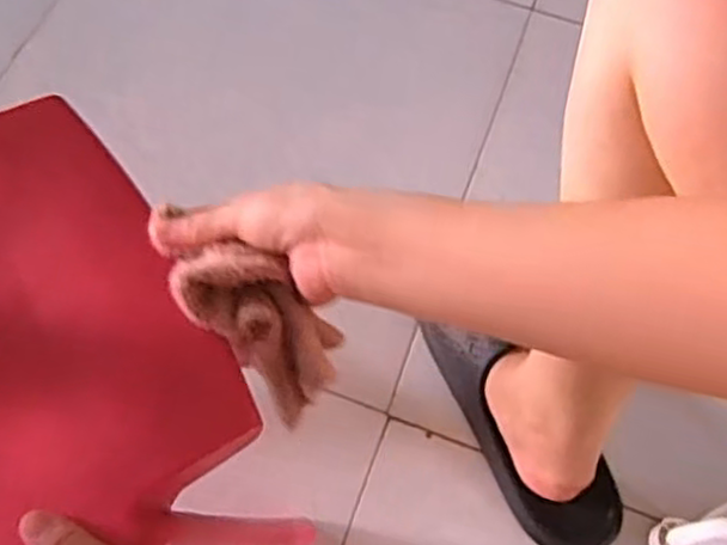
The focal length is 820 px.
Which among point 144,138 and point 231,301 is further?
point 144,138

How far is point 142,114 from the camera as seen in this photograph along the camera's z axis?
861mm

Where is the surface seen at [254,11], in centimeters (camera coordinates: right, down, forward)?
(-12.7, -30.2, 93.8)

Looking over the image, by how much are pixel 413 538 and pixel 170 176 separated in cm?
42.3

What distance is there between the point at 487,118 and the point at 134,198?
0.492m

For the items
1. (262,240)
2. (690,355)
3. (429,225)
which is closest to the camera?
(690,355)

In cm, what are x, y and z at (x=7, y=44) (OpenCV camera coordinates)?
(-41.7, -26.7, 92.9)

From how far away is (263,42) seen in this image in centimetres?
91.8

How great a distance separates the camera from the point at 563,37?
3.138 feet

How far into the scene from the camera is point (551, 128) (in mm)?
902

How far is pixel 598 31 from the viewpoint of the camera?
0.427 meters

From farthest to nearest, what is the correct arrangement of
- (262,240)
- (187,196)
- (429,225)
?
1. (187,196)
2. (262,240)
3. (429,225)

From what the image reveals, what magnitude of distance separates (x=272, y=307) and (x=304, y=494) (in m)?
0.295

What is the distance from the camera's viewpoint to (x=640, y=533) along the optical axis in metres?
0.718

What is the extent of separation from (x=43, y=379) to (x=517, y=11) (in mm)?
726

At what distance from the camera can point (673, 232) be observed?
36.8 cm

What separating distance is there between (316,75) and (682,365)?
622 mm

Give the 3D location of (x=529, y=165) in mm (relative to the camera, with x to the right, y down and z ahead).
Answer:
(173, -113, 883)

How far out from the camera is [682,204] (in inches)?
14.83

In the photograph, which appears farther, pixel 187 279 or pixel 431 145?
pixel 431 145

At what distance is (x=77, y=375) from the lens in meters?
0.460

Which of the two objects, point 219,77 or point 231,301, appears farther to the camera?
point 219,77

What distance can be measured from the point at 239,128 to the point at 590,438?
1.540 ft
